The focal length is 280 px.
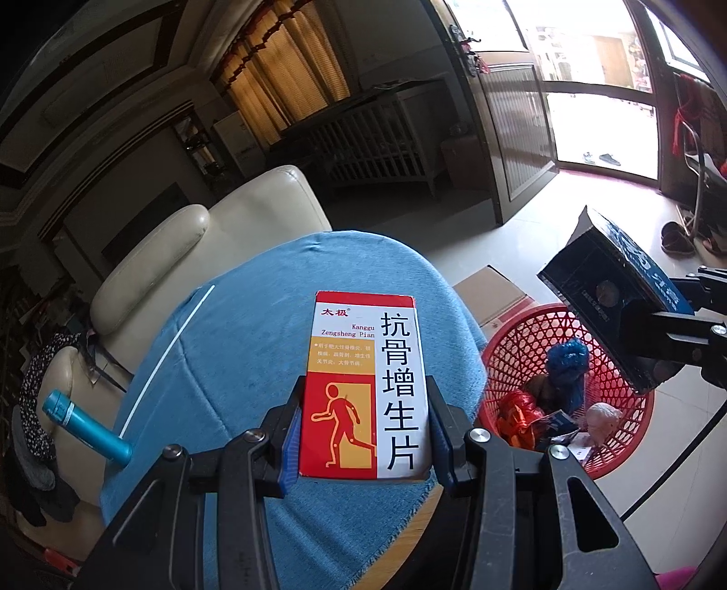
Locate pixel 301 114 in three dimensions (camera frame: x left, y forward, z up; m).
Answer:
(0.777, 2.804, 2.475)

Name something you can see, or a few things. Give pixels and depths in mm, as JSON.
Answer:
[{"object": "red basket", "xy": [514, 336], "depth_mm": 345}, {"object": "blue bag", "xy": [566, 359], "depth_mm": 299}, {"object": "blue cloth", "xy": [236, 345], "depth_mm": 478}, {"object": "thin white stick", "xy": [168, 350], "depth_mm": 611}]

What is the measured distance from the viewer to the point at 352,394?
10.0 cm

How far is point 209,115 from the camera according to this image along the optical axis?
327.8 centimetres

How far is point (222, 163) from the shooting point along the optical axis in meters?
3.830

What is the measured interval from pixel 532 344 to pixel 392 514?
1.006ft

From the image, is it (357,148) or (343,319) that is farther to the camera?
(357,148)

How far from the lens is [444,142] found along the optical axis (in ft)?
5.425

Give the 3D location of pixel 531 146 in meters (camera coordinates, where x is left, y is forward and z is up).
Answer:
(-1.057, 1.288, 1.035)

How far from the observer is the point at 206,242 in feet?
2.490

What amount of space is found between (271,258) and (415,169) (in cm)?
151.2

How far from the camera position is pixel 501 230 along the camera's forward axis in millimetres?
1376

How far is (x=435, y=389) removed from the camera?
10.8 centimetres

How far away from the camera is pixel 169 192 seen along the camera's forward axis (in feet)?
11.127

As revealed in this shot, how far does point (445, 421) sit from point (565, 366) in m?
0.326

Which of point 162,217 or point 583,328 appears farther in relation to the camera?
point 162,217

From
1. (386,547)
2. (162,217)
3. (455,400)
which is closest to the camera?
(386,547)

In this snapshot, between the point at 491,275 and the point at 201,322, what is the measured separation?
71.2cm
